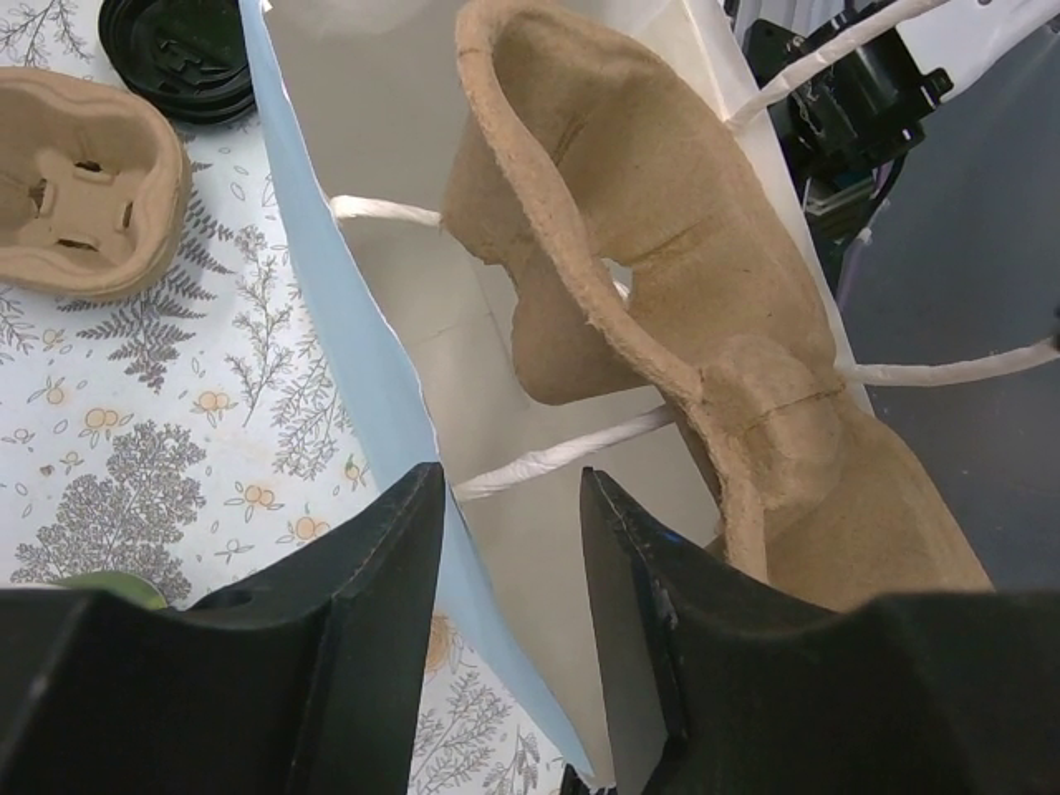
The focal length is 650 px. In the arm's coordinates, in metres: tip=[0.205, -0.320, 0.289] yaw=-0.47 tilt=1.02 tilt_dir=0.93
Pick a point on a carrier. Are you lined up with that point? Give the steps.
Carrier: at (663, 282)
Where the gripper would land if it went straight down: (400, 481)
Gap right in the image ~ 0.050 m
Gap up in the image ~ 0.057 m
Image right, in the arm's axes = (cos(yaw), sin(yaw)) = (cos(-0.47), sin(-0.47)) = (0.892, -0.453)
Image up, in the arm's axes = (-sin(yaw), cos(yaw)) = (0.453, 0.892)
Move = gap right * image right + gap up * image up = 0.050 * (0.892, -0.453) + 0.057 * (0.453, 0.892) = (0.070, 0.028) m
New position = tip + move = (0.205, -0.320) + (0.070, 0.028) = (0.275, -0.292) m
Length of the move = sqrt(0.070**2 + 0.028**2) = 0.075 m
Lined up (within 0.02 m)? 0.075 >= 0.02, so no
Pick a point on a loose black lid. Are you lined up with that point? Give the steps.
Loose black lid: at (174, 50)
Where the gripper would land if it went straight down: (400, 481)
Gap right in the image ~ -0.137 m
Gap up in the image ~ 0.243 m
Image right, in the arm's axes = (cos(yaw), sin(yaw)) = (cos(-0.47), sin(-0.47)) = (0.892, -0.453)
Image up, in the arm's axes = (-sin(yaw), cos(yaw)) = (0.453, 0.892)
Move = gap right * image right + gap up * image up = -0.137 * (0.892, -0.453) + 0.243 * (0.453, 0.892) = (-0.012, 0.279) m
New position = tip + move = (0.205, -0.320) + (-0.012, 0.279) = (0.193, -0.041) m
Length of the move = sqrt((-0.012)**2 + 0.279**2) = 0.279 m
Lined up (within 0.02 m)? 0.279 >= 0.02, so no
